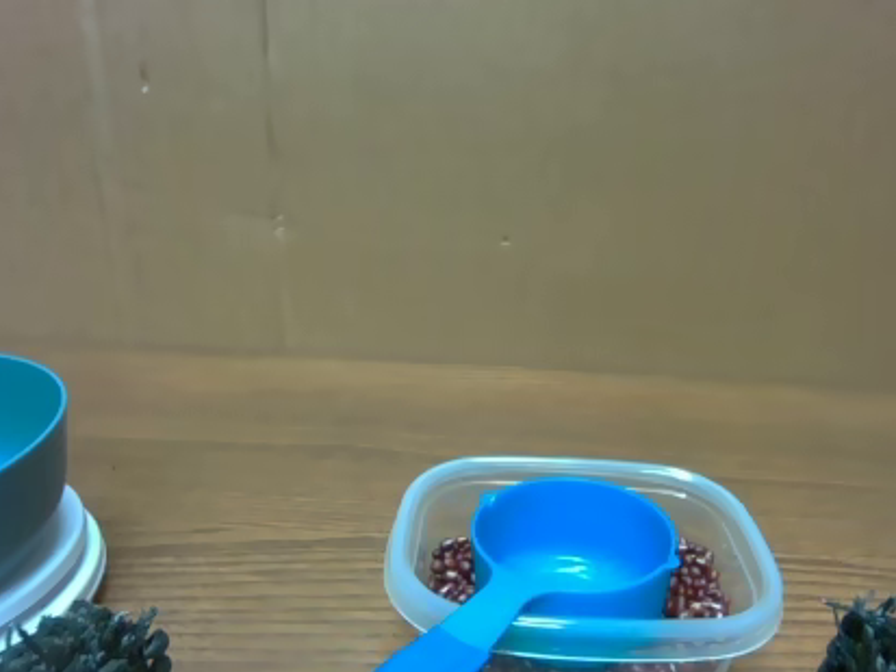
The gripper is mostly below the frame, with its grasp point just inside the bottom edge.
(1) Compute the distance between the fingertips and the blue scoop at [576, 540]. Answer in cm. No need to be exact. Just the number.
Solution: 25
